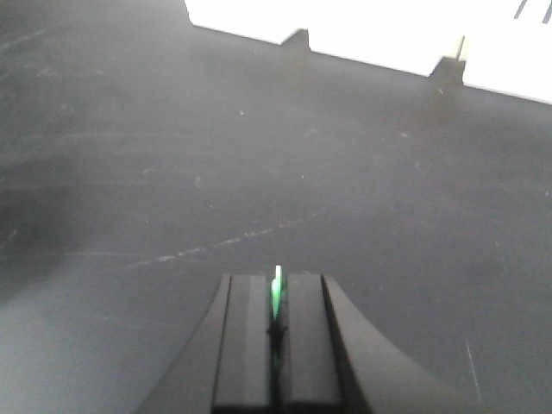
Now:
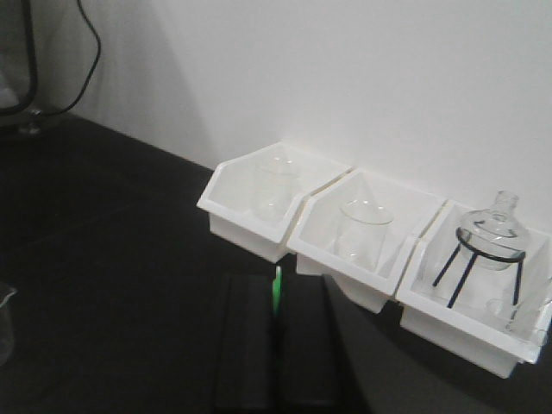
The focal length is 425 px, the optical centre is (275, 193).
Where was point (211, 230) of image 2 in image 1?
[192, 20]
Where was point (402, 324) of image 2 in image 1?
[465, 80]
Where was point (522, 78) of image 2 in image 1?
out of view
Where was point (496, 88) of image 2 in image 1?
out of view
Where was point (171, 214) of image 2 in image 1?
[140, 12]
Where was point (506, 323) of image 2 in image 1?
out of view
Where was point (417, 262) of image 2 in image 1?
out of view
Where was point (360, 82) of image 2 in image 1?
out of view
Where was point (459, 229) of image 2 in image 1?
out of view
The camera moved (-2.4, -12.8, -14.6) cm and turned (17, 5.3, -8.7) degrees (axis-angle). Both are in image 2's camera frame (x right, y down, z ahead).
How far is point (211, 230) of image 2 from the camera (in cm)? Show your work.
Same point in image 1: (192, 20)
Lens distortion: small
Without the rotation = (192, 20) rotated by (-17, -5.3, 8.7) degrees = (175, 140)
Disparity in y = 140 − 230 = -90 px
Pixels from centre = 140 − 193 = -53 px
Depth = (focal length × move down − pixels from centre × move ahead) / disparity = (425 × (-12.8) − (-53) × (-14.6)) / (-90) = (-5440 − 773.8) / (-90) = -6213.8 / (-90) = 69.0 cm
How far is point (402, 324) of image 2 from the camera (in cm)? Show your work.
Same point in image 1: (465, 80)
Lens distortion: small
Without the rotation = (465, 80) rotated by (-17, -5.3, 8.7) degrees = (420, 235)
Disparity in y = 235 − 324 = -89 px
Pixels from centre = 235 − 193 = 42 px
Depth = (focal length × move down − pixels from centre × move ahead) / disparity = (425 × (-12.8) − 42 × (-14.6)) / (-89) = (-5440 − (-613.2)) / (-89) = -4826.8 / (-89) = 54.2 cm
